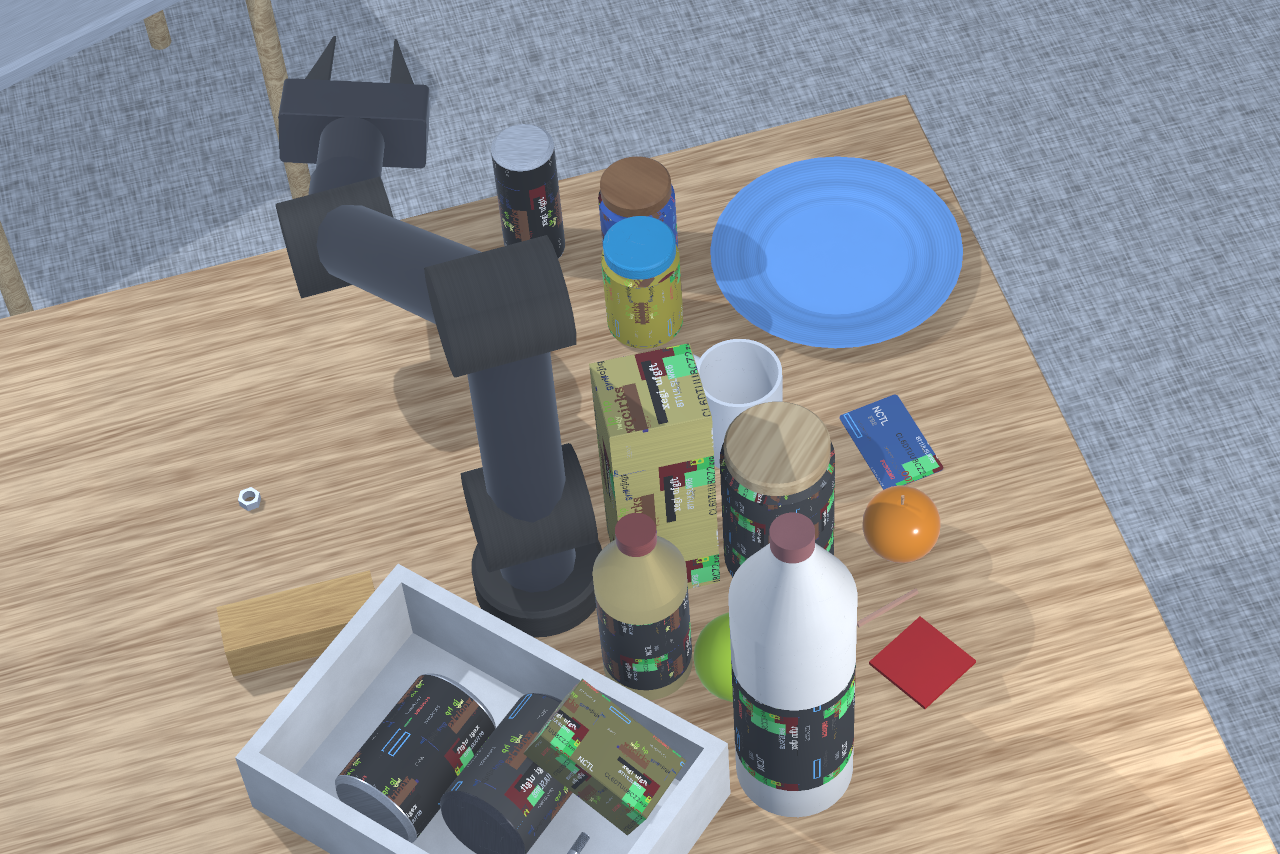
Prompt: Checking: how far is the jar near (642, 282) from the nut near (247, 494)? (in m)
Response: Around 0.37 m

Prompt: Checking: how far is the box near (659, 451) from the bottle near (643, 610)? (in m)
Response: Around 0.12 m

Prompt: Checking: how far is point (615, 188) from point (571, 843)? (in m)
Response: Around 0.57 m

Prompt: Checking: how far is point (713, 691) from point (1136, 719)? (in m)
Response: Around 0.32 m

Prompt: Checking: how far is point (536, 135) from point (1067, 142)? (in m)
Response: Around 1.27 m

